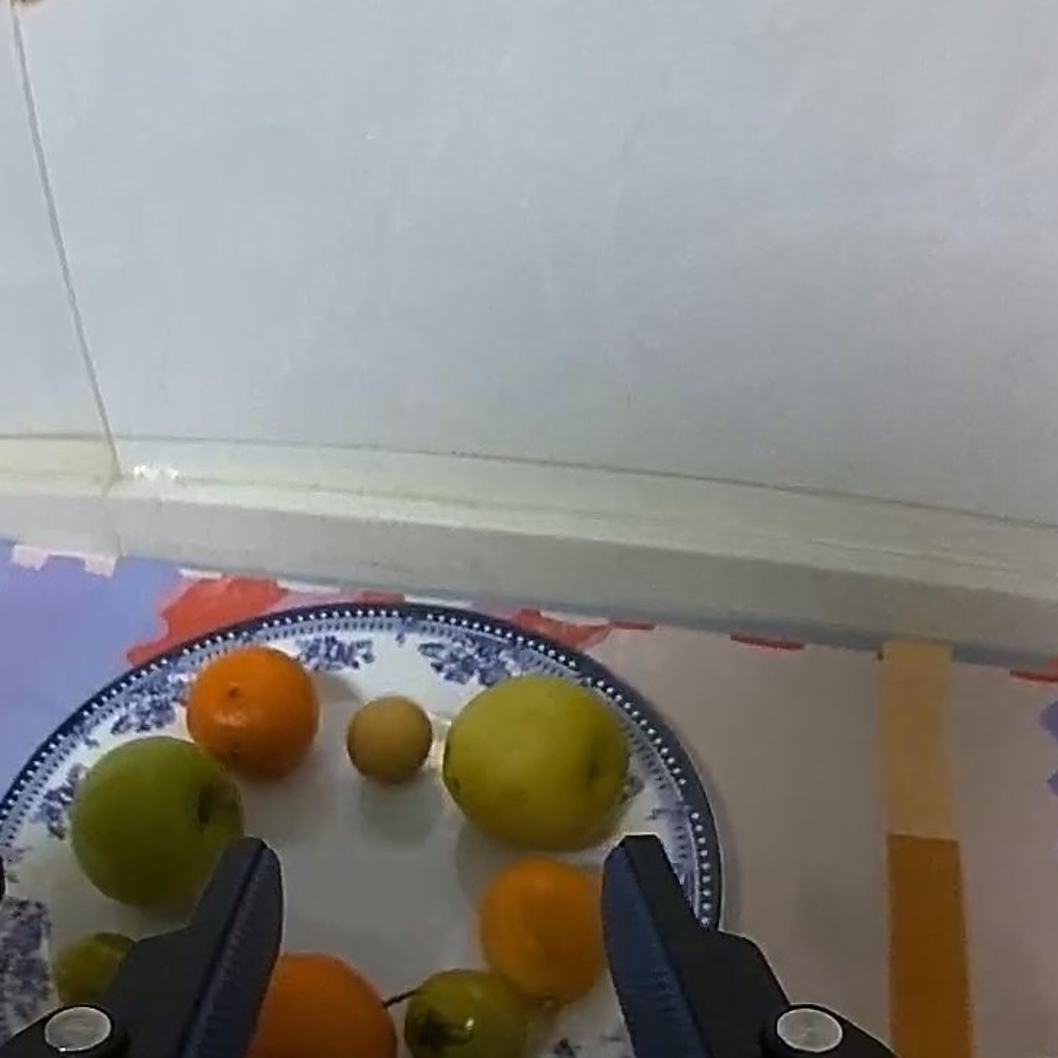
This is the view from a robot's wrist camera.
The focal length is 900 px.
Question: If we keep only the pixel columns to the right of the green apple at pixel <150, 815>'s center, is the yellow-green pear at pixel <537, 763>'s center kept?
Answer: Yes.

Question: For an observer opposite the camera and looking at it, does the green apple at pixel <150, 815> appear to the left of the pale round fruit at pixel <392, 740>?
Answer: No.

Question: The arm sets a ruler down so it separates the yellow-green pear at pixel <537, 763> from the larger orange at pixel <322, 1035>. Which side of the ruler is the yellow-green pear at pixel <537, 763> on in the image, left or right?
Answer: Right.

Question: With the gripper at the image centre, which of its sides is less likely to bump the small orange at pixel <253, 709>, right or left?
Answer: Right.

